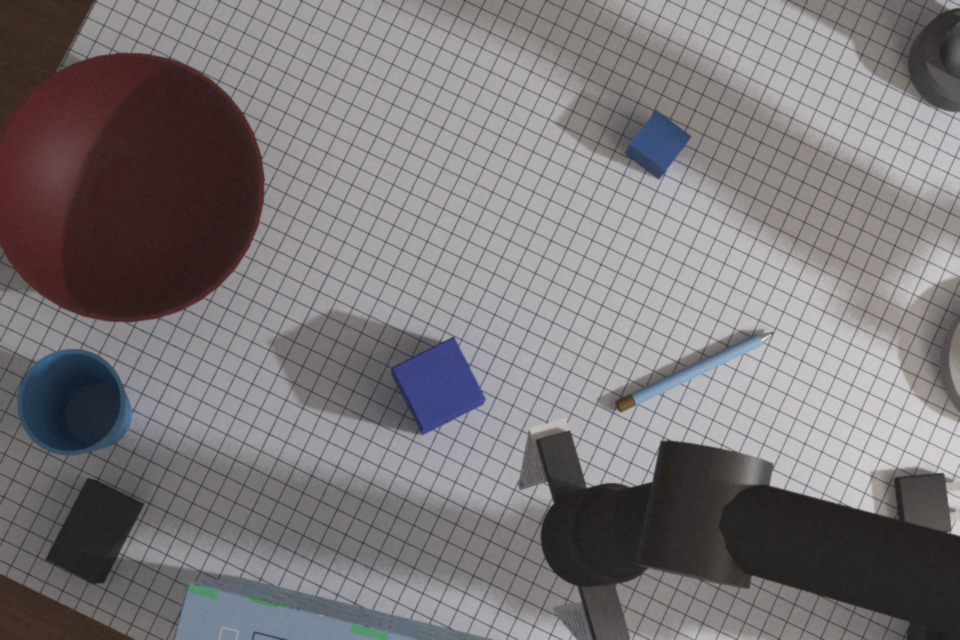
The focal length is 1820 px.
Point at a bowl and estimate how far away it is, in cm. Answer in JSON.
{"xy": [128, 187], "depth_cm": 135.6}
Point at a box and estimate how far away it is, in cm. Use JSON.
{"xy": [94, 531], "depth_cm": 128.4}
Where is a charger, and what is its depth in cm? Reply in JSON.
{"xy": [925, 500], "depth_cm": 134.0}
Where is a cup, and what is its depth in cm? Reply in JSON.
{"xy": [73, 403], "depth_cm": 133.3}
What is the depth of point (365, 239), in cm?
136.3
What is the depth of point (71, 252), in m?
1.338
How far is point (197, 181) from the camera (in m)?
1.357
